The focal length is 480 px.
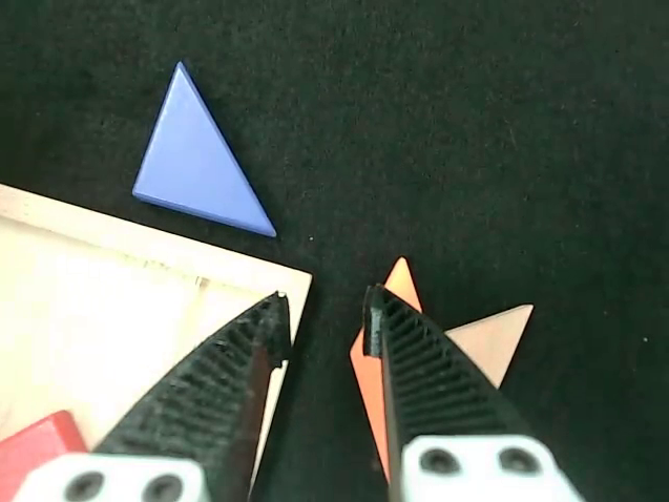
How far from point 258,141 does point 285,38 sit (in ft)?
0.128

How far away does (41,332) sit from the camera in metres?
0.150

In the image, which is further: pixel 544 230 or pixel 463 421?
pixel 544 230

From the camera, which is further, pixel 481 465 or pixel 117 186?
pixel 117 186

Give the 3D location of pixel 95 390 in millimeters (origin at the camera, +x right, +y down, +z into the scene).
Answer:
(-74, 43, 148)

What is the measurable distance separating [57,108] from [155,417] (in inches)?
4.92

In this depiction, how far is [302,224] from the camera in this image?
0.521 ft

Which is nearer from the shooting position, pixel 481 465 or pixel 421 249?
pixel 481 465

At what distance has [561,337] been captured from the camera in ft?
0.513

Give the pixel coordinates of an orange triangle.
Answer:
[374,362]

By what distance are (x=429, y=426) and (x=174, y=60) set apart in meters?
0.145

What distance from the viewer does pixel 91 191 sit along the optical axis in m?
0.158

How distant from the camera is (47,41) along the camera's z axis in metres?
0.165

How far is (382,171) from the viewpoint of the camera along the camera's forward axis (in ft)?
0.532

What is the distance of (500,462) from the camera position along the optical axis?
78mm

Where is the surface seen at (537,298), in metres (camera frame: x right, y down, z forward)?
(0.066, 0.016, 0.158)

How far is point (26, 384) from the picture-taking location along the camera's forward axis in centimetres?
14.7

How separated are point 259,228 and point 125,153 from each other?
2.11 inches
